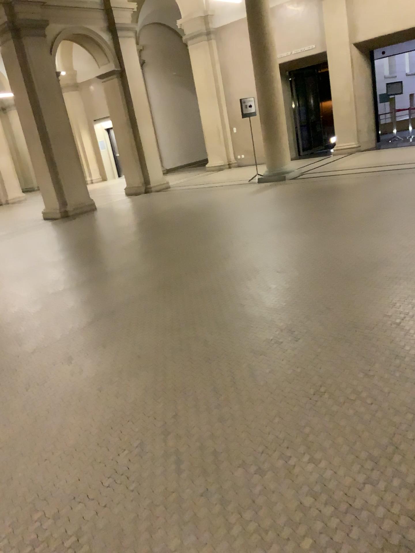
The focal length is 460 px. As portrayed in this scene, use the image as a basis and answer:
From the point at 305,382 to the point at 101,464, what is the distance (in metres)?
1.08

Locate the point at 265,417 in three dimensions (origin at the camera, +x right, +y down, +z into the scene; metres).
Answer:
(0.28, 0.70, 2.20)

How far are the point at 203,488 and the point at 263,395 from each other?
25.9 inches

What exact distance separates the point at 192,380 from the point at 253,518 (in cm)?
105

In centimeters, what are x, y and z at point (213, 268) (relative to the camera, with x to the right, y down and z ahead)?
(8, -3, 463)

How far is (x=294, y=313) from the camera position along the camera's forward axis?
3.27m

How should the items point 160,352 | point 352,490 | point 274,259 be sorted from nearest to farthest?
point 352,490 < point 160,352 < point 274,259

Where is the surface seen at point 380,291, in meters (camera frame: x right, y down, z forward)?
(1.26, 0.15, 3.33)

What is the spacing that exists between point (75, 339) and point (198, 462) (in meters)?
1.87

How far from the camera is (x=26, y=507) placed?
1.91m

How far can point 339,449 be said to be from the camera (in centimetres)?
190

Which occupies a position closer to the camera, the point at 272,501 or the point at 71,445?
the point at 272,501

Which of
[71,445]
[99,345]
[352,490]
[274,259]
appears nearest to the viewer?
[352,490]

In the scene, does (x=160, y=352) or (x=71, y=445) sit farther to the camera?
(x=160, y=352)

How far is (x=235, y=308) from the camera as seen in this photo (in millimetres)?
3533

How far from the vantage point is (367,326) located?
287 cm

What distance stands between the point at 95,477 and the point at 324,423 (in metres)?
1.04

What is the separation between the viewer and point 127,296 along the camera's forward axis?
4297 mm

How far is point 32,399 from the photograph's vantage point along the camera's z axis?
2768mm

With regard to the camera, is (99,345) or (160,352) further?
(99,345)

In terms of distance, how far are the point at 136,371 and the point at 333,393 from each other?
1211 millimetres

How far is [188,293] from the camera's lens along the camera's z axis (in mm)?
4051

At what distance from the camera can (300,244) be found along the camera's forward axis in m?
4.89
